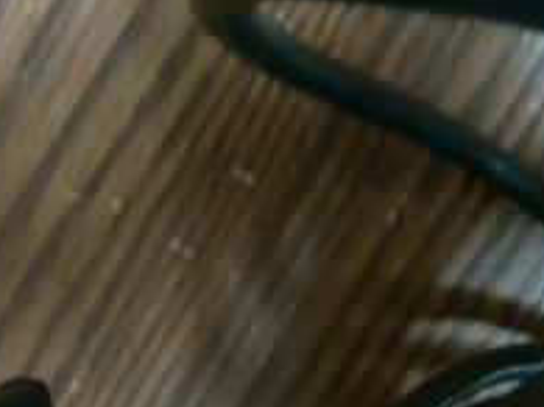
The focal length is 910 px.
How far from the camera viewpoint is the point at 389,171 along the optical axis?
0.387ft

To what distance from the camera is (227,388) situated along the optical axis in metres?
0.131

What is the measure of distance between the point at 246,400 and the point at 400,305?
0.025m

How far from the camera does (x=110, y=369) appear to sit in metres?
0.131

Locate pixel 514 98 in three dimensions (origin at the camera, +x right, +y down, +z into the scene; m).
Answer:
(0.031, -0.013, 0.113)

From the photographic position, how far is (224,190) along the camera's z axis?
0.396 feet

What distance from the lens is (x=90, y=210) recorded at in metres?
0.123

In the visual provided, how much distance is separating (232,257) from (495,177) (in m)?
0.036

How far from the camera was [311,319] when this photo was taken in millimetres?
126

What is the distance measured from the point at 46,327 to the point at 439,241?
5.3cm

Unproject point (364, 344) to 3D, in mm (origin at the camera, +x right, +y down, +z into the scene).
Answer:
(13, 19, 127)

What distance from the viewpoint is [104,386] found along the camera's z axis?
13.2cm

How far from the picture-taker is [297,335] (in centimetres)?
12.8

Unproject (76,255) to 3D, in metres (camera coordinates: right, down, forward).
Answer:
(-0.024, 0.006, 0.126)

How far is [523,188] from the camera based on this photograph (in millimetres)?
115

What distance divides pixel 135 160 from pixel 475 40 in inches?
1.78

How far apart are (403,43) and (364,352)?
0.044 meters

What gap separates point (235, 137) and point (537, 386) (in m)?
0.048
